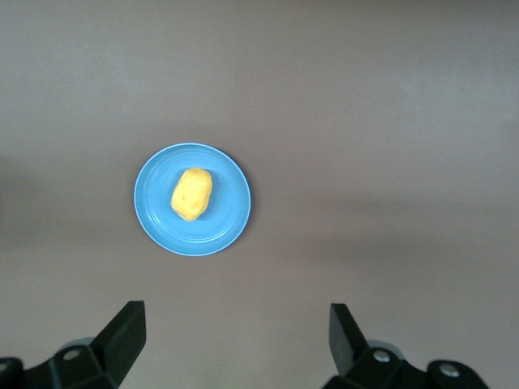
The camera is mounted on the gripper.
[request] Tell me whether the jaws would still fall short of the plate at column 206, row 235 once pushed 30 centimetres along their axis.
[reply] Yes.
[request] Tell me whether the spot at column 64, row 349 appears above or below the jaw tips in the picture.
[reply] Below.
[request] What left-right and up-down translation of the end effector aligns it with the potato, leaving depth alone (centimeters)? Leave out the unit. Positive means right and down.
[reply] -10.1, -1.5
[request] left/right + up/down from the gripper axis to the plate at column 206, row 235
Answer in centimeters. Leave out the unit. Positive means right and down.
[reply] -8.4, 5.7
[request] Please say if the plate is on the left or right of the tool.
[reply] left
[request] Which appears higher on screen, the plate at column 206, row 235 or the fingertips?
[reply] The plate at column 206, row 235.
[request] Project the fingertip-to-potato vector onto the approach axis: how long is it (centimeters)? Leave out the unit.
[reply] 34.6
